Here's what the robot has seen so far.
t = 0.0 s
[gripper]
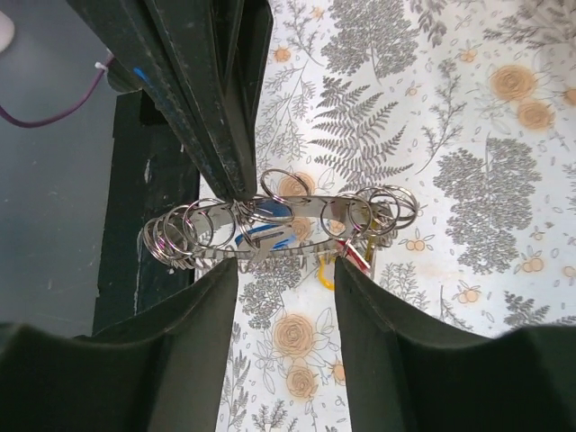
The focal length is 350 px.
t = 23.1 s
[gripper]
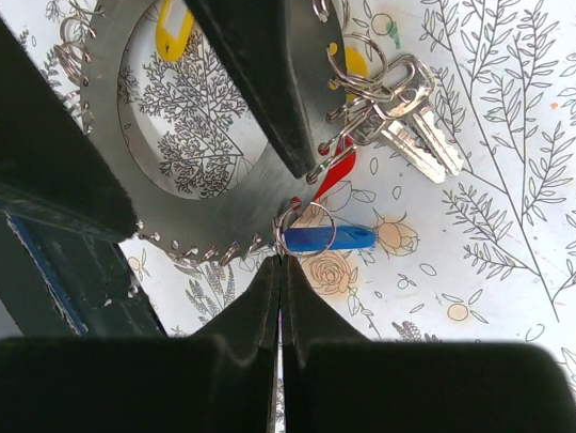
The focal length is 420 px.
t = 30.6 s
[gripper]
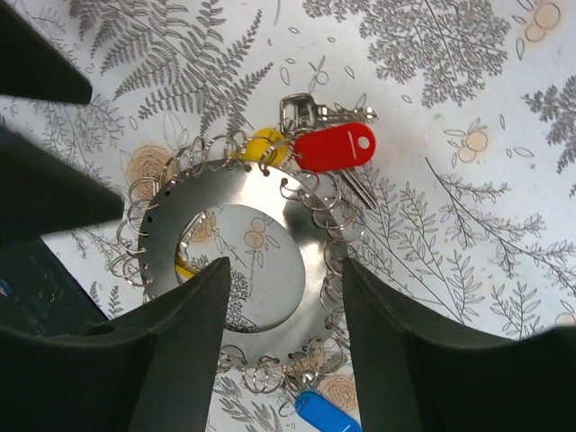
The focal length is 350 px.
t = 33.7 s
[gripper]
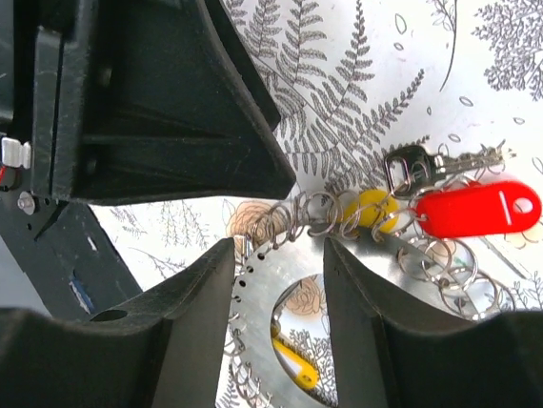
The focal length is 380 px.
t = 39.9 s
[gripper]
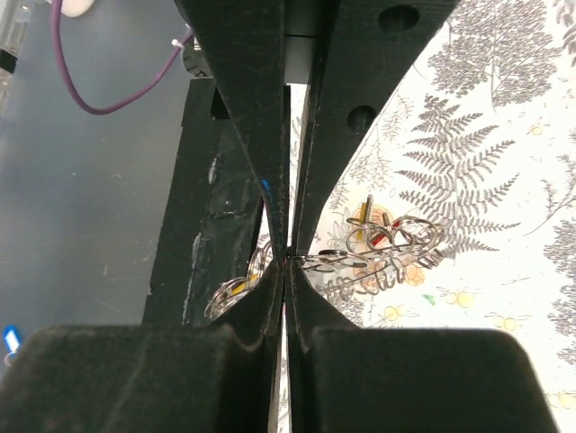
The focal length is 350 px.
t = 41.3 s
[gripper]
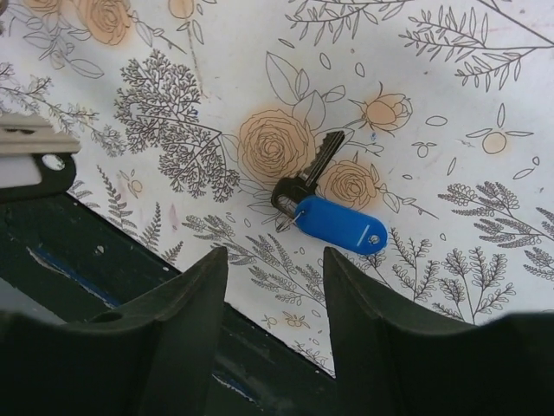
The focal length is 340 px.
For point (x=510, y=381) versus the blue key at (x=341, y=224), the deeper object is the blue key at (x=341, y=224).
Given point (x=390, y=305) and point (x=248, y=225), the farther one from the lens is point (x=248, y=225).
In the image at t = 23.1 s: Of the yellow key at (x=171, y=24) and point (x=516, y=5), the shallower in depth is point (x=516, y=5).
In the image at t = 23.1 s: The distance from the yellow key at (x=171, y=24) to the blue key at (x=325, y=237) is 0.115 meters.
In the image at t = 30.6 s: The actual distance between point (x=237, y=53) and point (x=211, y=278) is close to 0.143 meters.
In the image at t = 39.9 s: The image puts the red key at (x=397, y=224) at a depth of 0.323 meters.
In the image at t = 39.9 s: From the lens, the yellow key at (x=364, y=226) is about 0.333 meters away.
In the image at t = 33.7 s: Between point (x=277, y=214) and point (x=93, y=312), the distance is 0.203 meters.
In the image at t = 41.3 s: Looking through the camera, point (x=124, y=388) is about 0.057 meters away.
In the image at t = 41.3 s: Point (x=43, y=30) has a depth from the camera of 0.178 meters.
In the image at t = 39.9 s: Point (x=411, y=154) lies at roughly 0.331 meters from the camera.
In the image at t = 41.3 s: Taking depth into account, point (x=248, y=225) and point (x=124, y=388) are 0.140 meters apart.
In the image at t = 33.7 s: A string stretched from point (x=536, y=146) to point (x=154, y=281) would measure 0.239 meters.
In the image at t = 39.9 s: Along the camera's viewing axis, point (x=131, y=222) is 0.433 meters out.
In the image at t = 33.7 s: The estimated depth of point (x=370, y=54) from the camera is 0.167 meters.
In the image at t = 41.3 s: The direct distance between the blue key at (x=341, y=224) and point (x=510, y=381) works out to 0.139 meters.
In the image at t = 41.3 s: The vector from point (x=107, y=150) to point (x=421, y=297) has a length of 0.197 meters.
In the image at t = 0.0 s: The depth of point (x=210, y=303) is 0.097 meters.
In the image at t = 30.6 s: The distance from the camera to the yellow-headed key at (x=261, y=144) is 0.206 meters.
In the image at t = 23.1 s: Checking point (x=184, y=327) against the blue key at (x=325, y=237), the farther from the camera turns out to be point (x=184, y=327).
